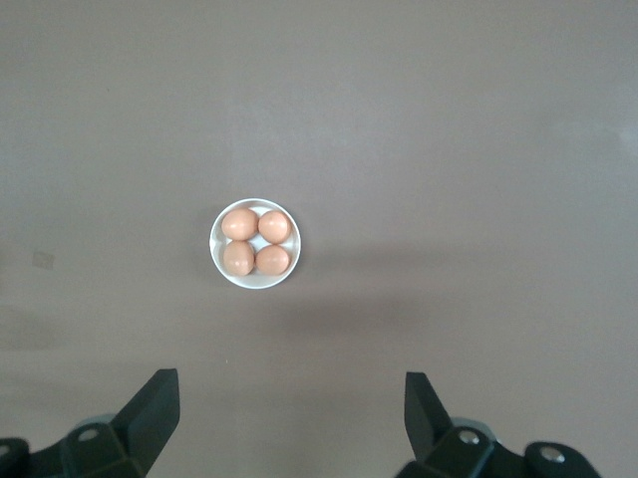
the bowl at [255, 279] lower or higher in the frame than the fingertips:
higher
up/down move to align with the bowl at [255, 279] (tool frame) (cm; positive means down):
3.4
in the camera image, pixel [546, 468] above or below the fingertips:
below
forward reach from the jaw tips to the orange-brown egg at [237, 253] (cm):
34.6
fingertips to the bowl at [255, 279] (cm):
36.7
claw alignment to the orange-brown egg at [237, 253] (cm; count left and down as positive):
9.6, -0.3
